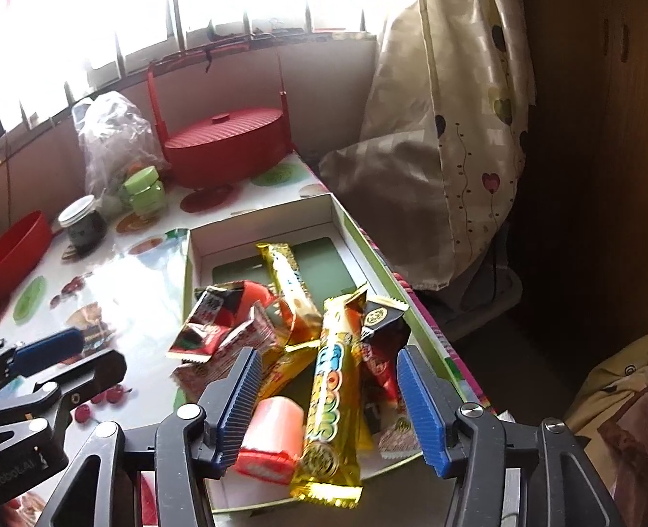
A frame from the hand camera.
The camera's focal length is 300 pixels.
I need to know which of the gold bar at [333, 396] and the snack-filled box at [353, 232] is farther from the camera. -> The snack-filled box
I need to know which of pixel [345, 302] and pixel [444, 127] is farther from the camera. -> Pixel [444, 127]
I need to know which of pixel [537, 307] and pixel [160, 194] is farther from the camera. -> Pixel [537, 307]
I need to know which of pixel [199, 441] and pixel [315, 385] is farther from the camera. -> Pixel [315, 385]
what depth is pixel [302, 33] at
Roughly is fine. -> About 0.52 m
